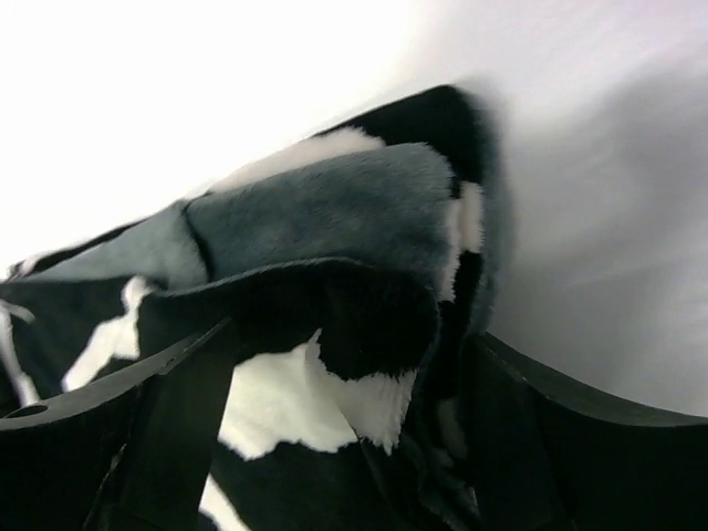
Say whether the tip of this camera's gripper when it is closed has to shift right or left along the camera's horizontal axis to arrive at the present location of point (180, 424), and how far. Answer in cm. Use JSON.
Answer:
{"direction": "left", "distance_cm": 3.6}

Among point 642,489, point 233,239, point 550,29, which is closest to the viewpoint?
point 642,489

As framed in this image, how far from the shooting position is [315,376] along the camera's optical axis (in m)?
0.139

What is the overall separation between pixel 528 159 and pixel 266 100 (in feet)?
0.311

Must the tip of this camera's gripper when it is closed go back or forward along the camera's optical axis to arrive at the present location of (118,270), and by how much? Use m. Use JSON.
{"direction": "forward", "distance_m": 0.038}

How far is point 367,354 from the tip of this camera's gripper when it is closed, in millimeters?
25

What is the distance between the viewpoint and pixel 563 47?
0.356ft

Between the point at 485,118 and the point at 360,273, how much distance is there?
0.182 feet

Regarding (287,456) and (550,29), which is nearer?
(550,29)

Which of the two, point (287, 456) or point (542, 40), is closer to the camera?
point (542, 40)

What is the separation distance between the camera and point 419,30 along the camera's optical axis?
12.6 centimetres

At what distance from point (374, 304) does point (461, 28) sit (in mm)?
80

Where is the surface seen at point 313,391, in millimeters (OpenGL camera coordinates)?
(-14, -39, -140)

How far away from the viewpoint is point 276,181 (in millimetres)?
135

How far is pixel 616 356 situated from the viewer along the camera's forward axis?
0.394 feet

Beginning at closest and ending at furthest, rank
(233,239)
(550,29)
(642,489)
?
(642,489)
(550,29)
(233,239)

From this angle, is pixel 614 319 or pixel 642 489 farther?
pixel 614 319

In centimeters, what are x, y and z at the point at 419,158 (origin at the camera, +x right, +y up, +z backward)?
(1.7, 2.9, -11.5)

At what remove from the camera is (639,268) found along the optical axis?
0.369ft

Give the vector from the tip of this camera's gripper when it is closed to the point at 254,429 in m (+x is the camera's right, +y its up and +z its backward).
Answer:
(-0.032, -0.040, -0.011)

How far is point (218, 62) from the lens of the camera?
16.7 centimetres

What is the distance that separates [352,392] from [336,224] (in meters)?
0.051

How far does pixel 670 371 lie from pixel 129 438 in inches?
5.09

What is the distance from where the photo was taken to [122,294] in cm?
18.8

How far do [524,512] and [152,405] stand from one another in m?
0.076

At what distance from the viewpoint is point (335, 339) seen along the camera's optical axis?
13.0cm

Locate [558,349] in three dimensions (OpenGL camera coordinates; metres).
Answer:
(0.059, -0.024, -0.128)
